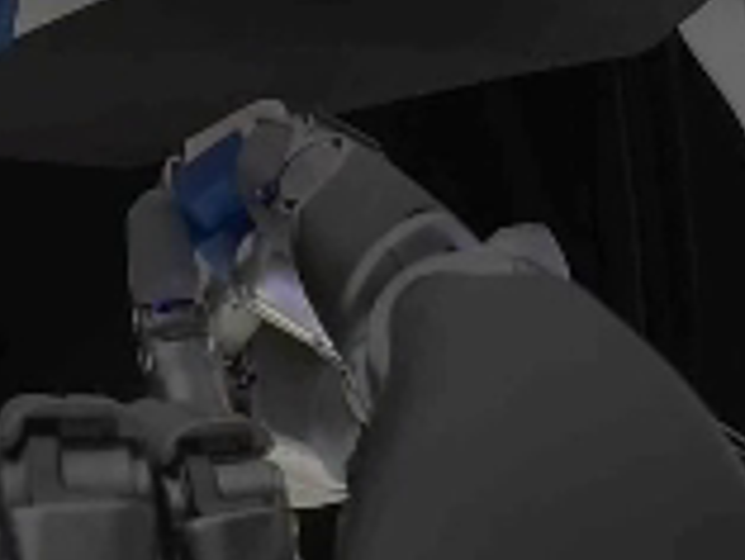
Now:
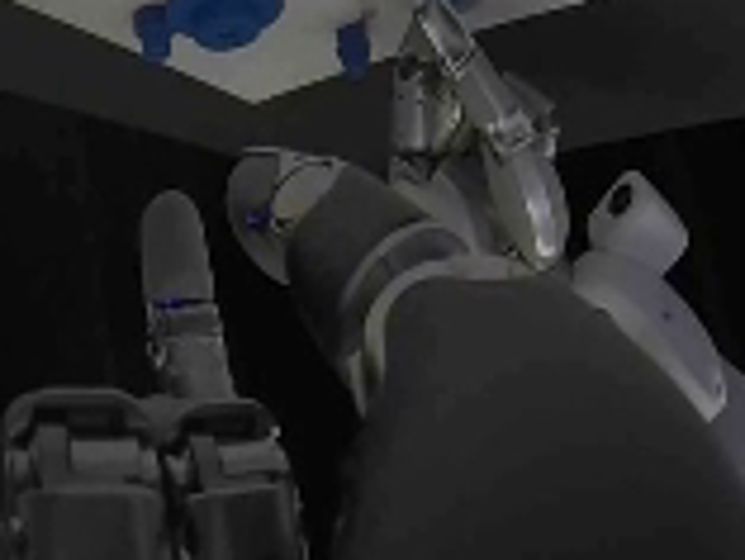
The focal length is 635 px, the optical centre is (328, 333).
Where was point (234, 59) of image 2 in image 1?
out of view
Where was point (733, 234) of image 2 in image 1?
[559, 185]
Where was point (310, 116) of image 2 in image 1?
[5, 99]
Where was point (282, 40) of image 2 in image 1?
out of view
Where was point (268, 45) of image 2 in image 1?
out of view
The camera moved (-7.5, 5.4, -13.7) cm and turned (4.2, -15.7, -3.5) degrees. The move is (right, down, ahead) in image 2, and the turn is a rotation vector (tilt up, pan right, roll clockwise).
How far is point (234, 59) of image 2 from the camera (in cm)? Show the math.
In image 1: out of view, so can't triangulate
Depth ≈ 40.2 cm
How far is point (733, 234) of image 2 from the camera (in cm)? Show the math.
In image 1: (559, 185)
Lens distortion: too large to triangulate
Depth ≈ 120.3 cm
